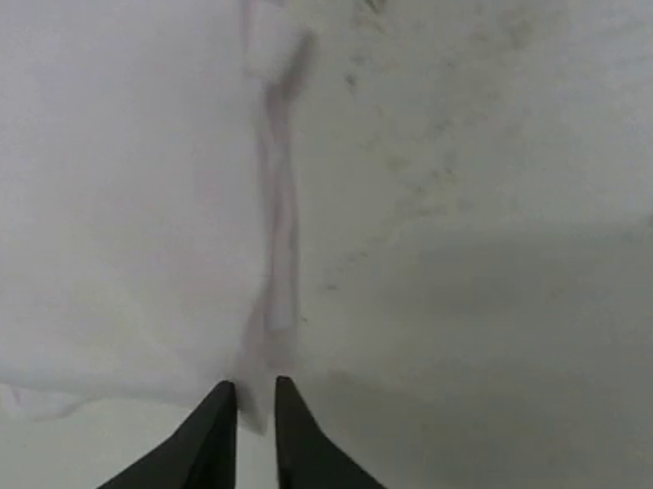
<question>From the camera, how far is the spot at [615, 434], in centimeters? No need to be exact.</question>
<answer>14</answer>
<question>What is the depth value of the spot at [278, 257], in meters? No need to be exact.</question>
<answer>0.17</answer>
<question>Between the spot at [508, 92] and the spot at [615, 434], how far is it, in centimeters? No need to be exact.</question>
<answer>7</answer>
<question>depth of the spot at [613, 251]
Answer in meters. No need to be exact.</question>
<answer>0.13</answer>
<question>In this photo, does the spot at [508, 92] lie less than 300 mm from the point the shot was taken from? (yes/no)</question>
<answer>yes</answer>
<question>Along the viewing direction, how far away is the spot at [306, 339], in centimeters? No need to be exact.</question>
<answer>17</answer>
